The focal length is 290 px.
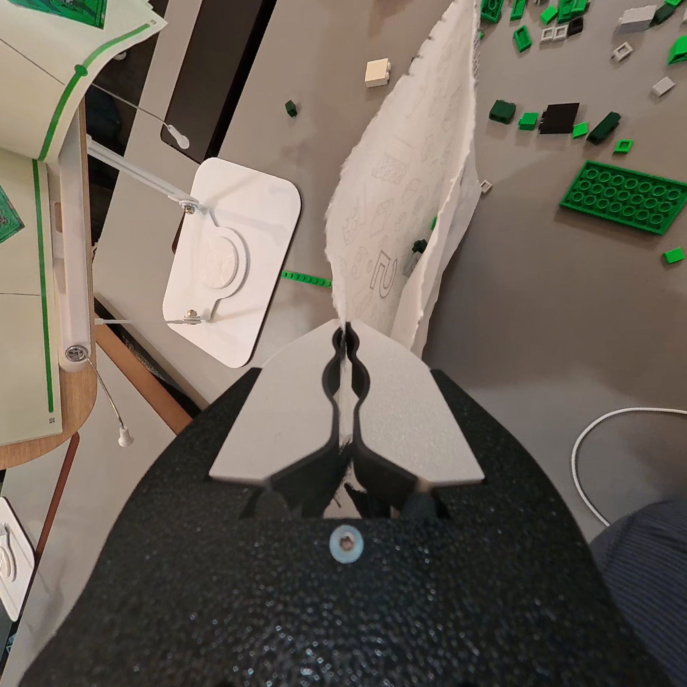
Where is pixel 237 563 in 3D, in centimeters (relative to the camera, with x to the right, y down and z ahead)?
(-1.7, 3.6, 4.7)

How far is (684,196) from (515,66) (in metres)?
0.15

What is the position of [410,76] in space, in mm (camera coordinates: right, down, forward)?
(26, -103, 111)

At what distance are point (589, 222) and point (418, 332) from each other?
168 millimetres

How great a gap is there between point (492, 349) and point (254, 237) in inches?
10.89

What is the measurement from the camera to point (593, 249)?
0.21 m

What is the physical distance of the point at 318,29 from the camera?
0.29m

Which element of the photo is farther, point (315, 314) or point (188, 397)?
point (188, 397)

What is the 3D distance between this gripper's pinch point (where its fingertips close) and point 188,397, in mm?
345

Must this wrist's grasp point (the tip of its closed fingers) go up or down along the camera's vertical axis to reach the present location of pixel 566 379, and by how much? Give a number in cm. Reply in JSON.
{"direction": "down", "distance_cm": 3.7}

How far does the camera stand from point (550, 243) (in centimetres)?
22.2

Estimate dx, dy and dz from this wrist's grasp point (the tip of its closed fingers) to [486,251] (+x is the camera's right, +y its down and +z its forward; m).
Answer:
(0.118, -0.067, 0.097)

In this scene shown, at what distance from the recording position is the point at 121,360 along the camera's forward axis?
1.302 ft

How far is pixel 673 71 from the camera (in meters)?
0.19

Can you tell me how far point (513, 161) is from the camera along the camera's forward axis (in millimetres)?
229

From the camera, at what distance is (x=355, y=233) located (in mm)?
127

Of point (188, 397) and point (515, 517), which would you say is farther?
point (188, 397)

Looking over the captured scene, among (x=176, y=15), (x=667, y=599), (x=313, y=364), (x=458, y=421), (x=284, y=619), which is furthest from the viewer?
(x=176, y=15)

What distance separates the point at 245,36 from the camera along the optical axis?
324 millimetres

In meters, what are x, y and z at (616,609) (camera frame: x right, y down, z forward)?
(0.044, 0.043, 0.046)

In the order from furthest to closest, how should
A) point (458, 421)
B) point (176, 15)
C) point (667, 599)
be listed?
point (176, 15) → point (667, 599) → point (458, 421)

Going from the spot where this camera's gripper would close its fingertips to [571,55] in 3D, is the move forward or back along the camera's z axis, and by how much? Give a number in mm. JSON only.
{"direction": "forward", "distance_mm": 66}

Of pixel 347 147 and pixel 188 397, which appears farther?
pixel 188 397

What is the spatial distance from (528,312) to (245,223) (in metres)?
0.31

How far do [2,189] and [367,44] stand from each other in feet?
1.02

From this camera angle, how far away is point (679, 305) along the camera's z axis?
0.638 feet

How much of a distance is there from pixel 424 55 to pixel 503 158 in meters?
0.16
